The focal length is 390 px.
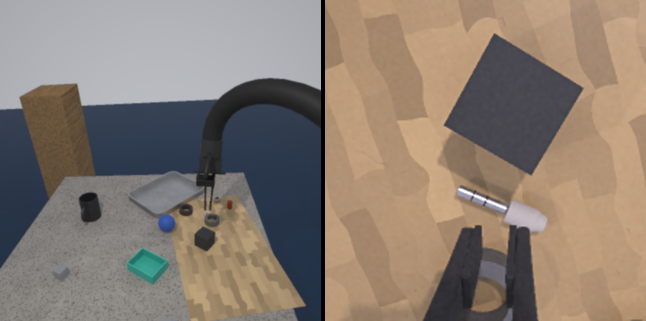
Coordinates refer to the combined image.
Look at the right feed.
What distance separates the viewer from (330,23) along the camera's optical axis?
21.6cm

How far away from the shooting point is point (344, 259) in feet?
0.774

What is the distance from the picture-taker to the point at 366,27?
0.215m

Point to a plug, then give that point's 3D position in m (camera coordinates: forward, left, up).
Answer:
(513,210), at (0.212, -0.016, -0.027)

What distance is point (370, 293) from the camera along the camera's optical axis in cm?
23.9

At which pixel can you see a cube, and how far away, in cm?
(513, 105), 17.2 cm

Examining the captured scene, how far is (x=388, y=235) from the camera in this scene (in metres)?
0.232

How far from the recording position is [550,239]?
0.227 m

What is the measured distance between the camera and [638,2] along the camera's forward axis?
0.669 feet
